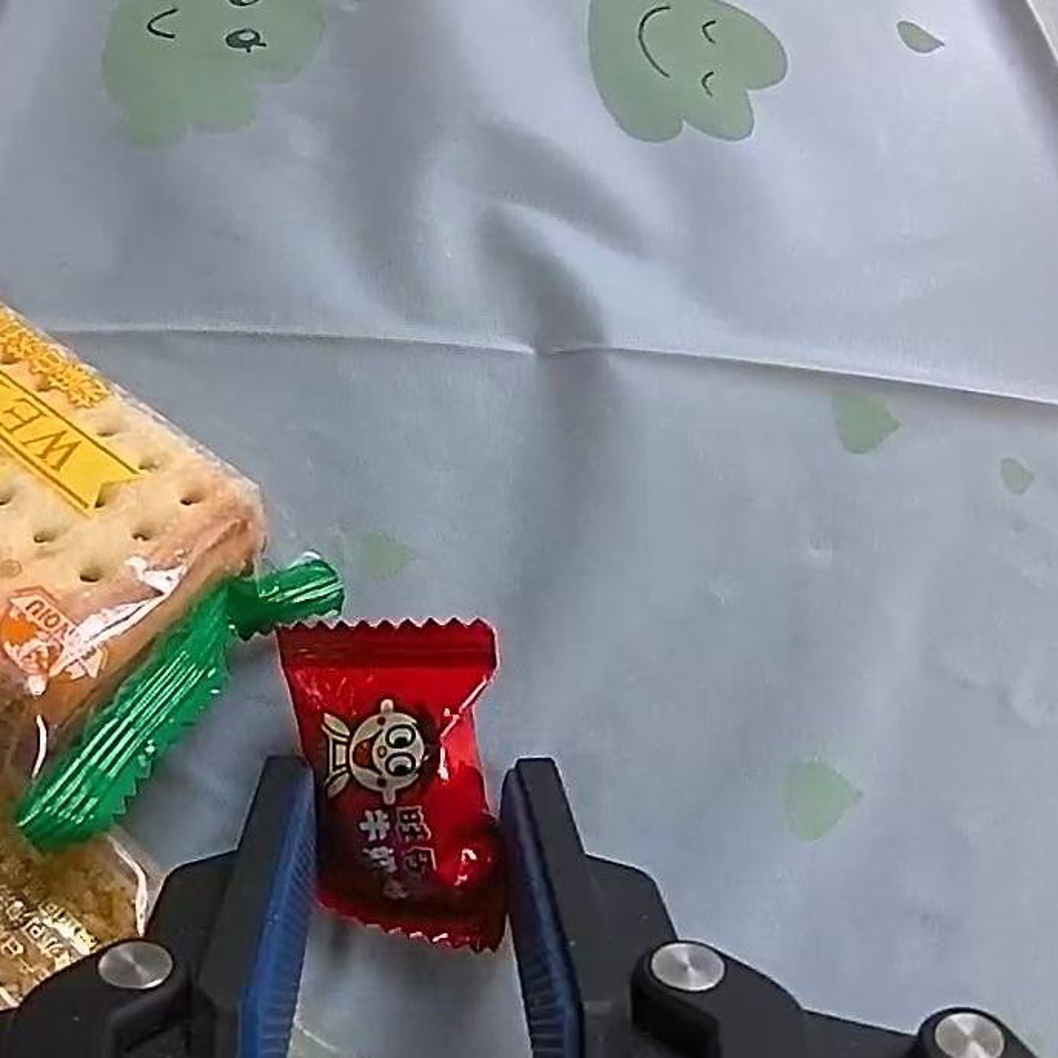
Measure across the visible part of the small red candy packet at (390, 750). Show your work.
Physical size ≈ 3.9 cm
Edge pixels: (386, 623), (396, 931)
Apparent size = sqrt((396 - 386)^2 + (931 - 623)^2) = 308 px
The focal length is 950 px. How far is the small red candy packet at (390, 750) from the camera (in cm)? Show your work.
Distance = focal length * physical size / apparent size = 950 * 3.9 / 308 = 12.0 cm
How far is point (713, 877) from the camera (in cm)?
12.2
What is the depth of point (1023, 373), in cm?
15.3
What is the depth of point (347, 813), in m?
0.112
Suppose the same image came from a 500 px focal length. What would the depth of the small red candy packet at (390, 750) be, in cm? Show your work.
Distance = focal length * physical size / apparent size = 500 * 3.9 / 308 = 6.3 cm
